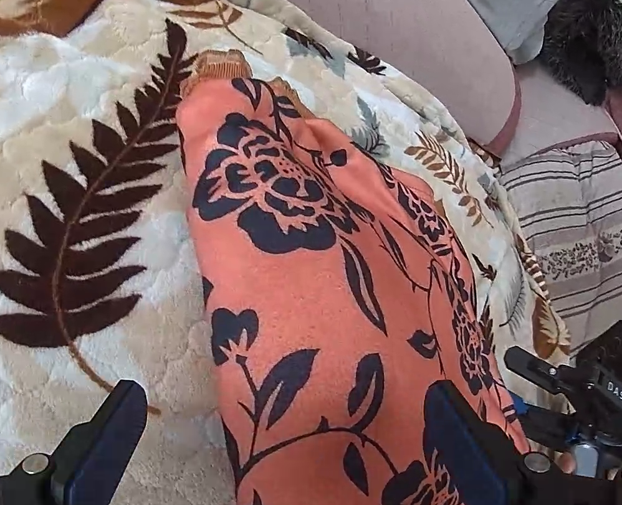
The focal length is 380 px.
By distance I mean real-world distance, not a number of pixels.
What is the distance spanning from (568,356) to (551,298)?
0.506 feet

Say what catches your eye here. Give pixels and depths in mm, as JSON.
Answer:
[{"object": "orange floral garment", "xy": [334, 325], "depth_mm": 129}]

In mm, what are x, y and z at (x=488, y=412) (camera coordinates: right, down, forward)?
(118, 101, 214)

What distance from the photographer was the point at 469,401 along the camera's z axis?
20.0 centimetres

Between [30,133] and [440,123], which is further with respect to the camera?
[440,123]

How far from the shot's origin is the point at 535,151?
2.276ft

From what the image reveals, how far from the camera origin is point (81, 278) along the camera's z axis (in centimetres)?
12.9

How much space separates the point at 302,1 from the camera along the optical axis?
367 mm

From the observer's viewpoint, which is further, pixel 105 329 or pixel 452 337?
pixel 452 337

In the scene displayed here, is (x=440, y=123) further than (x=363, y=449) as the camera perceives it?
Yes

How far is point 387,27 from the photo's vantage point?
0.424 metres

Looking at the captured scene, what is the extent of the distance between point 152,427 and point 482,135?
684mm

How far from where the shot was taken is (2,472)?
0.253 ft

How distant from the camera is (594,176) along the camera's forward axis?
633 mm

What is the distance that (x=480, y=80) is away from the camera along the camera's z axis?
547mm

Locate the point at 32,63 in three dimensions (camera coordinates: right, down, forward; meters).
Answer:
(-0.136, -0.099, 0.136)

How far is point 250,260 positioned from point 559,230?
70.5 centimetres

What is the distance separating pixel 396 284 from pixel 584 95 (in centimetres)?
87.7
